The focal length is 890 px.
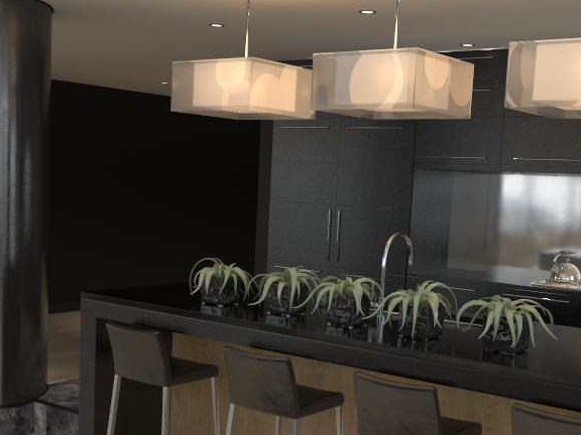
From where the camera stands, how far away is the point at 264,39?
22.1 ft

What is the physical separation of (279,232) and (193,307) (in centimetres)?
352

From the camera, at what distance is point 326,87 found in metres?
4.13

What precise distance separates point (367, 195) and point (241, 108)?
301cm

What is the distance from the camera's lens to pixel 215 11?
5698 mm

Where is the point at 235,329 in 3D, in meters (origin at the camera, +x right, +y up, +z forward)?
(-0.25, -0.52, 4.08)

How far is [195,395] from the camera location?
5025 millimetres

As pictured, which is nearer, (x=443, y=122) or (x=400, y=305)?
(x=400, y=305)

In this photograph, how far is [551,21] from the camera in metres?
5.52

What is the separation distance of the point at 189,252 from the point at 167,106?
2.01m

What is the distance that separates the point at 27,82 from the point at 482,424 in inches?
134

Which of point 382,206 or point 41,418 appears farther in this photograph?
point 382,206

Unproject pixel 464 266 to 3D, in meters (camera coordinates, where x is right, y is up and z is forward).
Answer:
(1.47, -0.42, 7.53)

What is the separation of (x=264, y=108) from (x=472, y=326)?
4.98ft

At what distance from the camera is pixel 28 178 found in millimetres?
5563

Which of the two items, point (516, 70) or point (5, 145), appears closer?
point (516, 70)

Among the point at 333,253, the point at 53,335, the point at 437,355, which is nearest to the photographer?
the point at 437,355

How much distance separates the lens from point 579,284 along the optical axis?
6.47m

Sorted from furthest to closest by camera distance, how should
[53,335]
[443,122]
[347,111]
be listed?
1. [53,335]
2. [443,122]
3. [347,111]

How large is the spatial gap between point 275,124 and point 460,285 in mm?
2224

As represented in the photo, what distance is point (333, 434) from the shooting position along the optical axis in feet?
14.6

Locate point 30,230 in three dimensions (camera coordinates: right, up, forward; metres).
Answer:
(-1.63, -0.08, 5.60)

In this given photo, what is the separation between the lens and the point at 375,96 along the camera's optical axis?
156 inches
